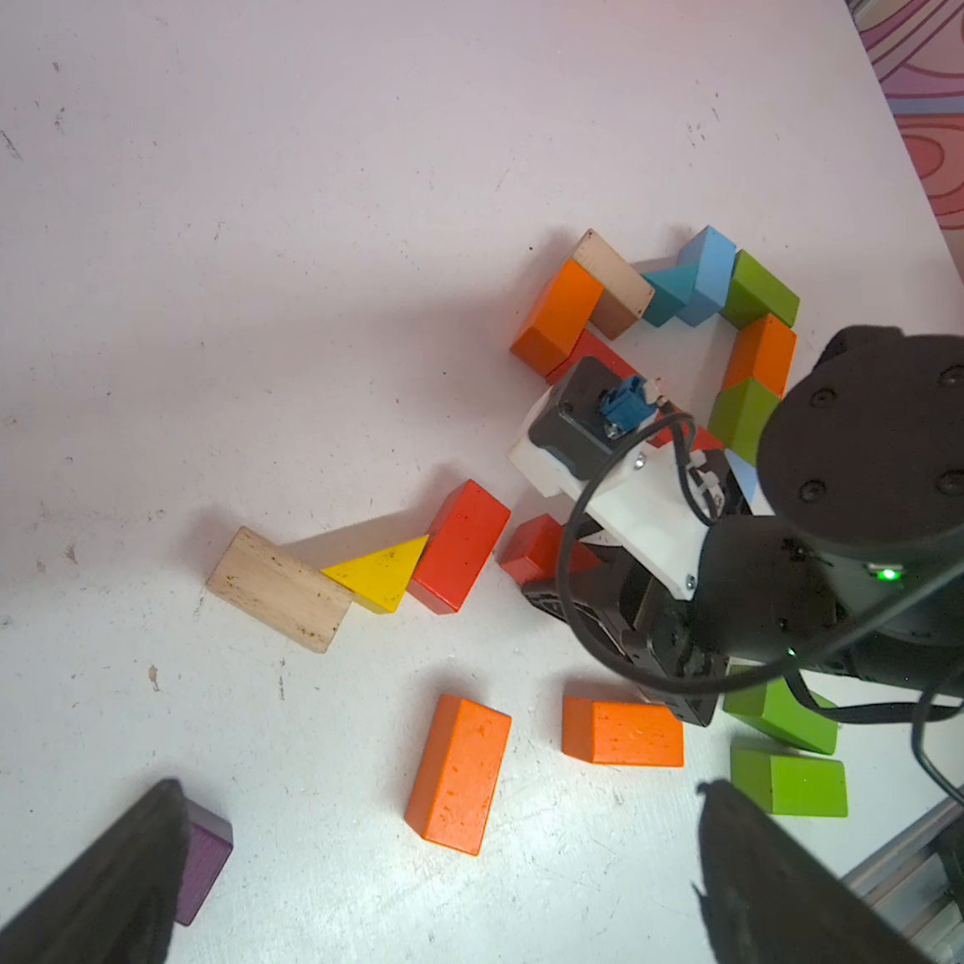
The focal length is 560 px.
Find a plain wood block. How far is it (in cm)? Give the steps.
Position in the image: (263, 580)
Opposite edges: (222, 556), (339, 624)
Size in pixels = √((339 − 222)² + (624 − 556)²) = 135 px
Physical size ≈ 5.8 cm
Depth = focal length × physical size ÷ size in pixels = 560 × 5.8 ÷ 135 = 24.1 cm
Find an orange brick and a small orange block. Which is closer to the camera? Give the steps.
Orange brick: pixel (564, 308), depth ≈ 34.1 cm
Small orange block: pixel (453, 792), depth ≈ 25.8 cm
Compare the depths: 25.8 < 34.1
Closer: small orange block
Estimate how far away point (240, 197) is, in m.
0.316
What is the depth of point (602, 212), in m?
0.412
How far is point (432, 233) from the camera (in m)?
0.355
